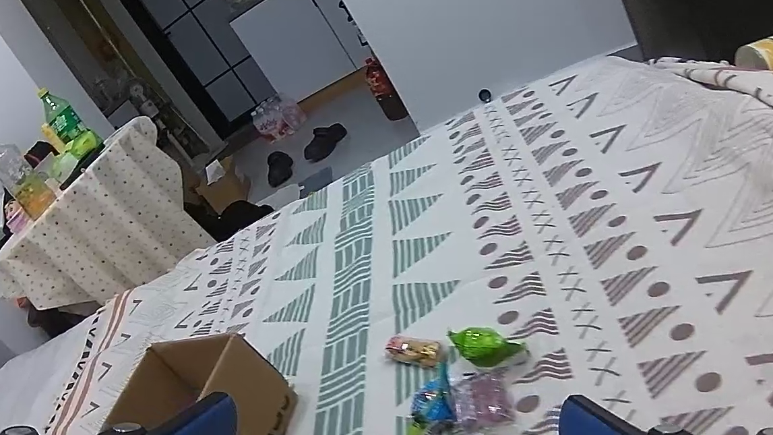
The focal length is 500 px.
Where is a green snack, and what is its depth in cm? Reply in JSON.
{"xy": [484, 348], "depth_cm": 35.9}
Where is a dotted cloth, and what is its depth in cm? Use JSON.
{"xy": [118, 229], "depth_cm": 102.1}
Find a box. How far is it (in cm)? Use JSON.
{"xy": [174, 375], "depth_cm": 50.5}
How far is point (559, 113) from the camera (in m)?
0.576
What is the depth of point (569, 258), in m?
0.421
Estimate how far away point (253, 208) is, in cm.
187.2
